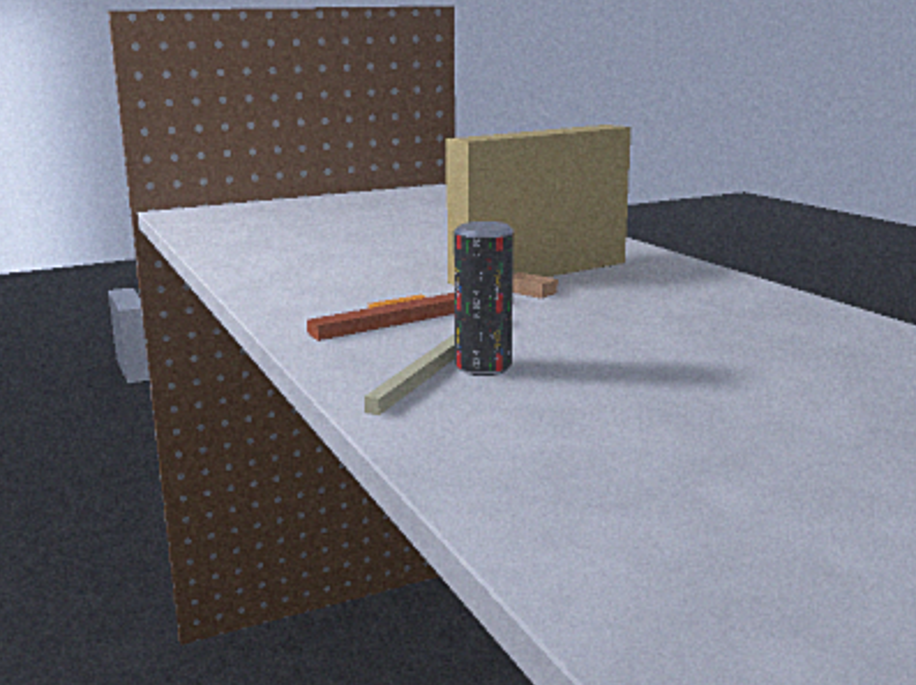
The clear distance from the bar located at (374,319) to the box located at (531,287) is 36 mm.
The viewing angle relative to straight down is 72 deg.
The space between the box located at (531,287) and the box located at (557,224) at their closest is 12 mm.
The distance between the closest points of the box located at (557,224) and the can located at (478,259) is 242 mm.
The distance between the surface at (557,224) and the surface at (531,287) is 118 mm.
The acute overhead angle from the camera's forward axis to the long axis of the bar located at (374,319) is 56 deg.
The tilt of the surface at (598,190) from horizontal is 90 deg.
